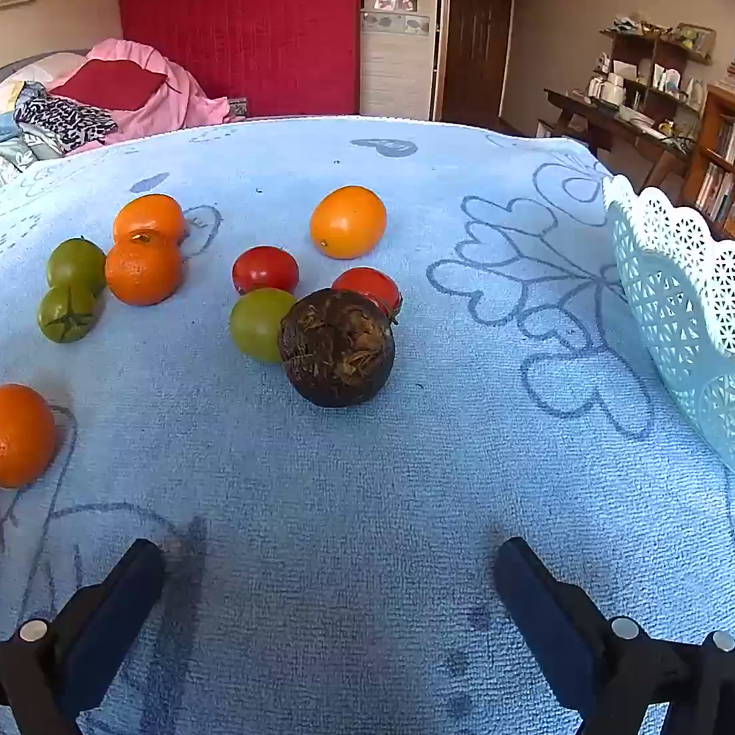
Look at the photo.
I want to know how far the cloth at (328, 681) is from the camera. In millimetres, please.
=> 91 mm
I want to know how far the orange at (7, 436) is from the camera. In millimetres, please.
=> 105 mm
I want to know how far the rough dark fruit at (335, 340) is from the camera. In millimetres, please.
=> 120 mm
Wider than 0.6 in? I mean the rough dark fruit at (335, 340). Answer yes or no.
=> yes
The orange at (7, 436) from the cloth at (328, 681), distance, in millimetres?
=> 124 mm
